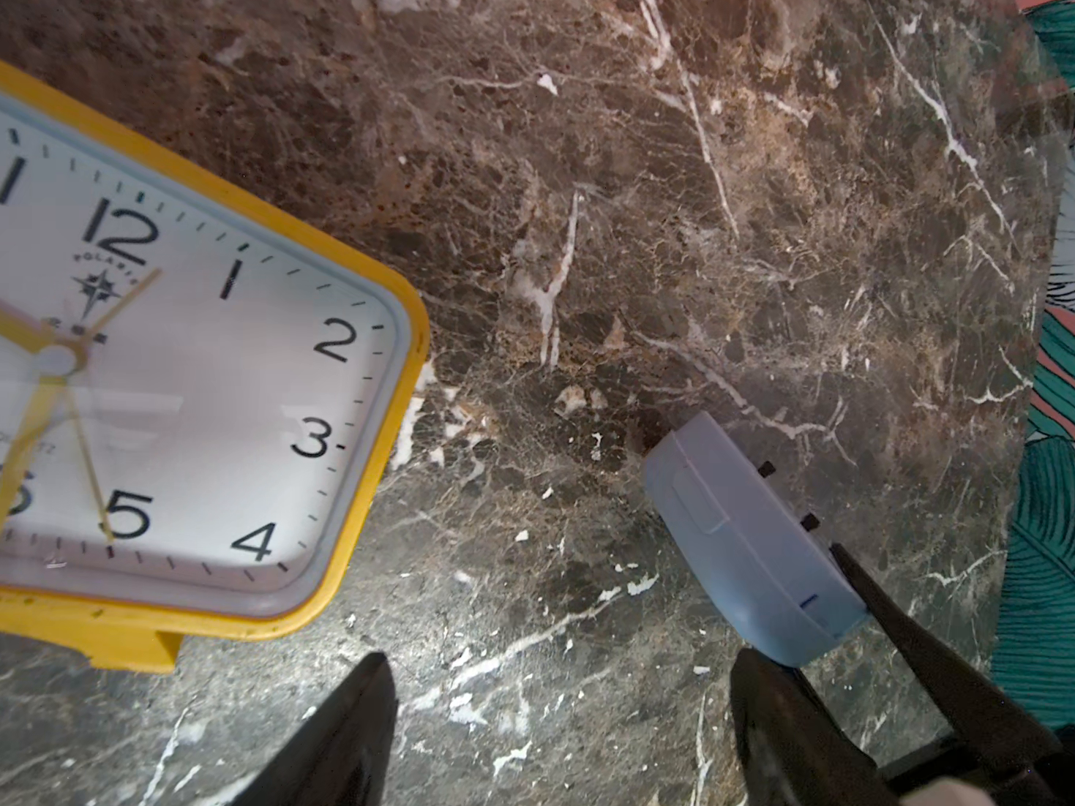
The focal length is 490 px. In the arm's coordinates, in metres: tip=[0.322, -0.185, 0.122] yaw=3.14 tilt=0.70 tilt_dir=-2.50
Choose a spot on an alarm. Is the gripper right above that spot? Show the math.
Alarm: at (143, 363)
Going straight down, the gripper lands at: (398, 524)
Gap right in the picture ≈ -0.068 m
Gap up in the picture ≈ 0.057 m
Picture right, in the arm's axes = (cos(yaw), sin(yaw)) = (cos(3.14), sin(3.14)) = (-1.000, 0.002)
Picture up, in the arm's axes = (-sin(yaw), cos(yaw)) = (-0.002, -1.000)
Move = gap right * picture right + gap up * picture up = -0.068 * (-1.000, 0.002) + 0.057 * (-0.002, -1.000) = (0.068, -0.057) m
New position = tip + move = (0.322, -0.185) + (0.068, -0.057) = (0.390, -0.242) m
Length of the move = sqrt(0.068^2 + (-0.057)^2) = 0.089 m
Lined up (within 0.02 m)? 0.089 >= 0.02, so no
